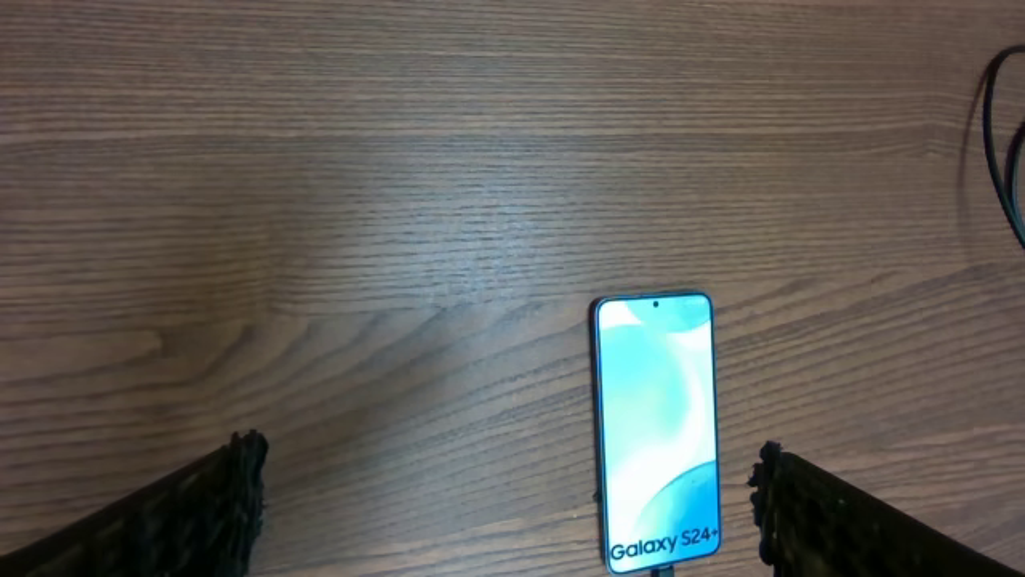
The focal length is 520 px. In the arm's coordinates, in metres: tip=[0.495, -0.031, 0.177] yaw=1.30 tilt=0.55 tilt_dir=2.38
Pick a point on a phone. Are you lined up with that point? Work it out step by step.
Phone: pixel (652, 358)
Going straight down, the gripper lands at: (415, 360)
Gap right in the image: about 0.132 m
Gap up in the image: about -0.001 m
Image right, in the arm's axes = (cos(yaw), sin(yaw)) = (cos(1.30), sin(1.30)) = (0.267, 0.964)
Image up, in the arm's axes = (-sin(yaw), cos(yaw)) = (-0.964, 0.267)
Move = gap right * image right + gap up * image up = 0.132 * (0.267, 0.964) + (-0.001) * (-0.964, 0.267) = (0.036, 0.127) m
Goal = tip + move = (0.495, -0.031) + (0.036, 0.127) = (0.531, 0.096) m
Length of the move = sqrt(0.036^2 + 0.127^2) = 0.132 m
Lined up (within 0.02 m)? 0.132 >= 0.02, so no
